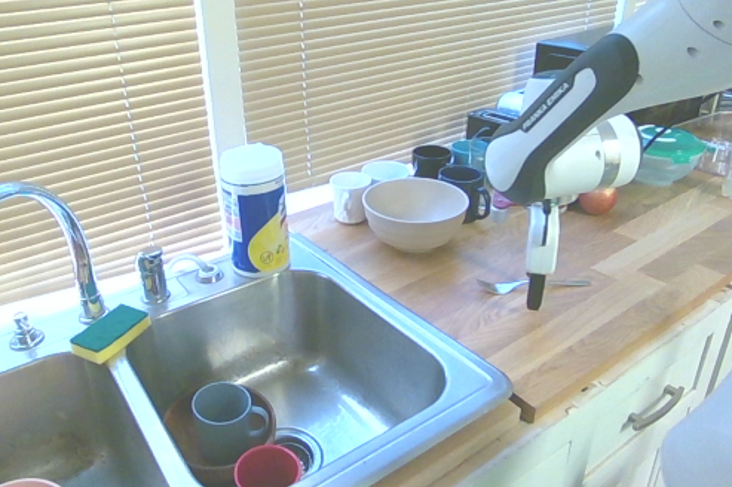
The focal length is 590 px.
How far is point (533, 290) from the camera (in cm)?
84.8
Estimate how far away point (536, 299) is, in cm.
85.6
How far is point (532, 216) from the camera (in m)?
0.78
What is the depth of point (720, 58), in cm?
47.2
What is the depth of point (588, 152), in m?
0.66
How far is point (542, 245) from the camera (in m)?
0.77
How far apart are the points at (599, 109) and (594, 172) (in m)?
0.14
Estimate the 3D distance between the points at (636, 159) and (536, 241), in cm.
15.9
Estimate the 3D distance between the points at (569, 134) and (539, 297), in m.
0.35
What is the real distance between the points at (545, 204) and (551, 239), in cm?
4.8
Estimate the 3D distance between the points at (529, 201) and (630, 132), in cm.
13.6
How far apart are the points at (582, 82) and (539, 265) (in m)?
0.30
